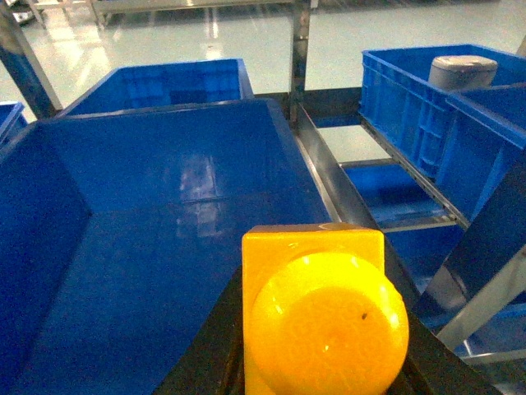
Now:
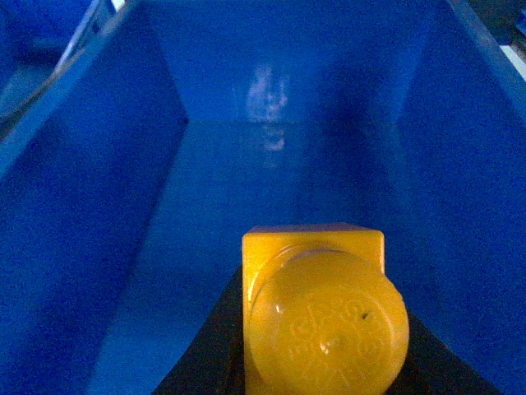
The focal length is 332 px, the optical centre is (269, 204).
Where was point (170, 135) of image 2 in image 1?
[73, 227]
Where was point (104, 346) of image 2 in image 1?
out of view
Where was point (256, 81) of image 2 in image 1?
[146, 175]
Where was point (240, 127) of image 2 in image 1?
[138, 213]
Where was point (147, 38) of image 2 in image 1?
[47, 151]
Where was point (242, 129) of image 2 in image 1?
[140, 215]
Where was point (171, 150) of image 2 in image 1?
[74, 240]
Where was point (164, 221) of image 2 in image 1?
[67, 302]
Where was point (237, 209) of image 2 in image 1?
[134, 280]
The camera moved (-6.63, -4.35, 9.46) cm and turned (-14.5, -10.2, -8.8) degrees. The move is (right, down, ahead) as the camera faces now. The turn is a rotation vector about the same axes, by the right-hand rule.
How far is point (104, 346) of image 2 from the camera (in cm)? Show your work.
In image 1: out of view, so can't triangulate
Estimated depth ≈ 29.5 cm
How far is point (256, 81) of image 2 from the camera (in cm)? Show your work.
In image 1: (146, 175)
Lens distortion: small
Corrected for the turn = (146, 175) rotated by (14.5, 10.2, 8.8) degrees = (217, 75)
Disparity in x = 217 − 256 = -39 px
Pixels from centre = 217 − 269 = -52 px
Depth = (focal length × move right − pixels from centre × move ahead) ÷ disparity = (332 × (-6.63) − (-52) × 9.46) ÷ (-39) = (-2201.16 − (-491.92)) ÷ (-39) = -1709.24 ÷ (-39) = 43.8 cm
